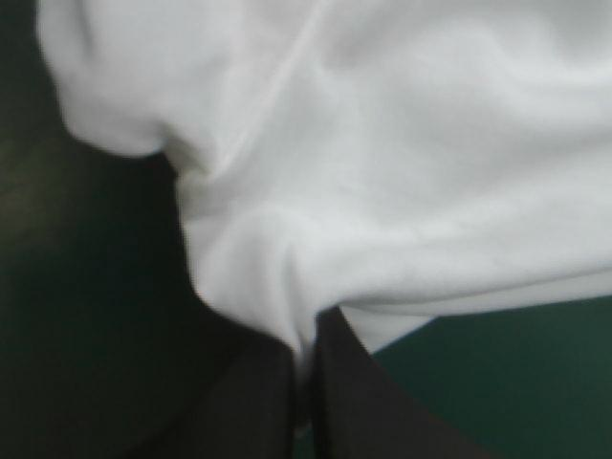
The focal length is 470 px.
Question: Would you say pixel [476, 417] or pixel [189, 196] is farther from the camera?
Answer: pixel [476, 417]

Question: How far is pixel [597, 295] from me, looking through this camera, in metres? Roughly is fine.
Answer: 0.14

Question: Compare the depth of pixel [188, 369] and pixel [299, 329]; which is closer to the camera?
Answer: pixel [299, 329]

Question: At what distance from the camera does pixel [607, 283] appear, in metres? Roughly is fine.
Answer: 0.14

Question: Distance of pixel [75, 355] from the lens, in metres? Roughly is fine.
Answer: 0.12

